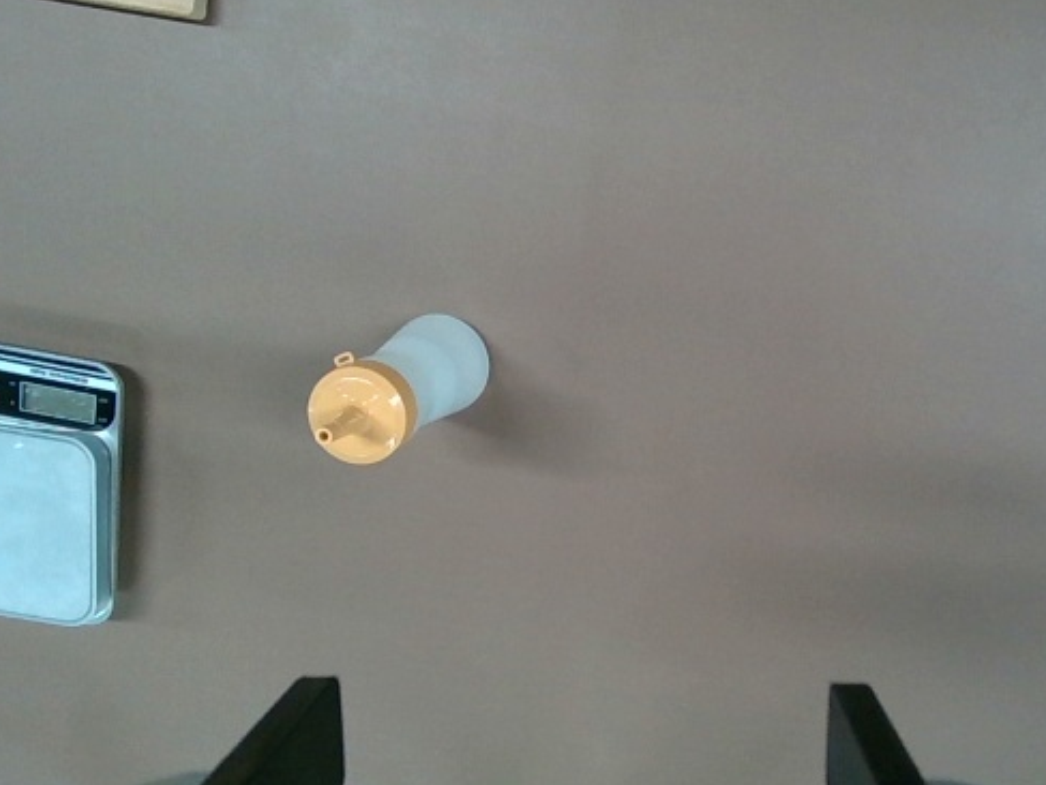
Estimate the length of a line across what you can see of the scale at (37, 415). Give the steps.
Actual size ≈ 19.7 cm
Edges: (31, 619), (40, 351)
Size in pixels = √((40 − 31)² + (619 − 351)²) = 268 px
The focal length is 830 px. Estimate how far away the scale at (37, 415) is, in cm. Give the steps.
Distance from the camera = focal length × actual size / size in pixels = 830 × 19.7 / 268 = 61.0 cm
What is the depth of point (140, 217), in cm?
57.3
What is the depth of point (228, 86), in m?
0.552
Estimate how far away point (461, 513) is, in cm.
61.2
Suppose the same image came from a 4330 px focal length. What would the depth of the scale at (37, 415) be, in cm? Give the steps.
Distance from the camera = focal length × actual size / size in pixels = 4330 × 19.7 / 268 = 318.3 cm
